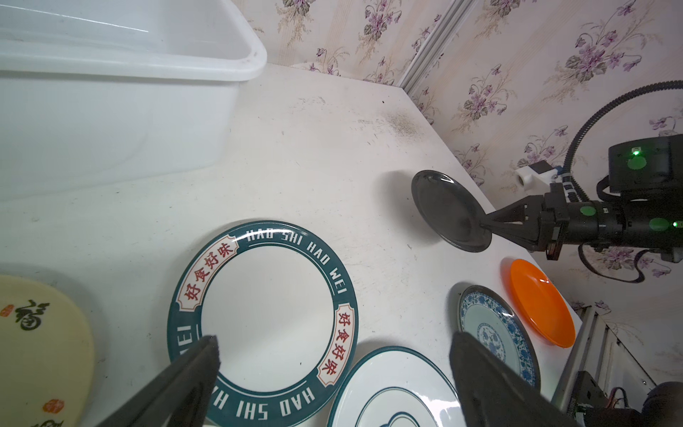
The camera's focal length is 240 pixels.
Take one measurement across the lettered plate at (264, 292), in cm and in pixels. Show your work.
True span ≈ 17.5 cm
Edge pixels: (167, 323), (357, 323)
Span in pixels = 357 - 167 = 190 px
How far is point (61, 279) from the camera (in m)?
0.19
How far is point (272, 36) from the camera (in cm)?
49.5
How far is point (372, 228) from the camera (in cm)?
37.2
